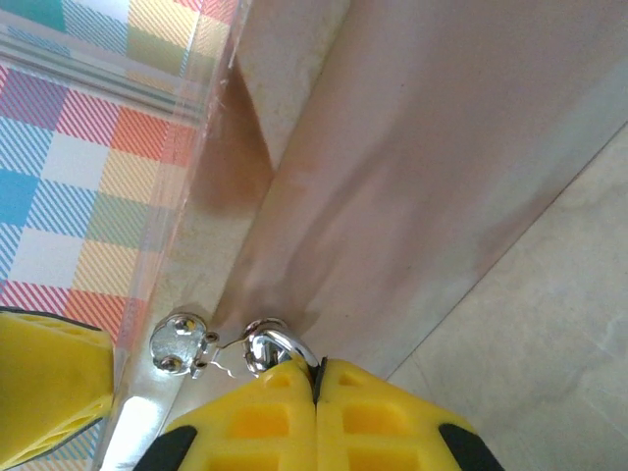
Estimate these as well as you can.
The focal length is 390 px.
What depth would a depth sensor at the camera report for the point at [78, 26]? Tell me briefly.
The camera is 599 millimeters from the point at [78, 26].

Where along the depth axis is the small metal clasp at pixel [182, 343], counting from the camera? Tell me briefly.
Its depth is about 93 millimeters.

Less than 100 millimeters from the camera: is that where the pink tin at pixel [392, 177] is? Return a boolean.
True

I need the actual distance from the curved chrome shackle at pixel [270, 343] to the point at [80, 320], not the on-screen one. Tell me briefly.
Best guess: 676 millimeters.

